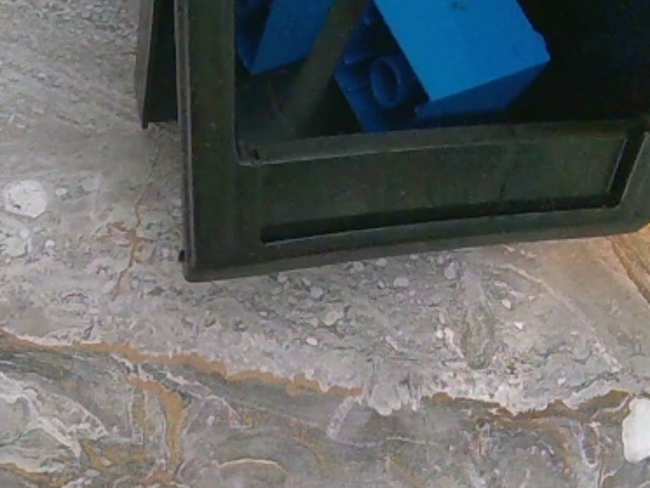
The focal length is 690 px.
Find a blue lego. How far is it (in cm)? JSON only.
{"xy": [446, 47], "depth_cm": 16.7}
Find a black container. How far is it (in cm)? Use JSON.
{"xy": [636, 6], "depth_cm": 15.5}
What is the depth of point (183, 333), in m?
0.17
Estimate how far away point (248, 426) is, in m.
0.17
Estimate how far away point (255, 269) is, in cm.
14.7
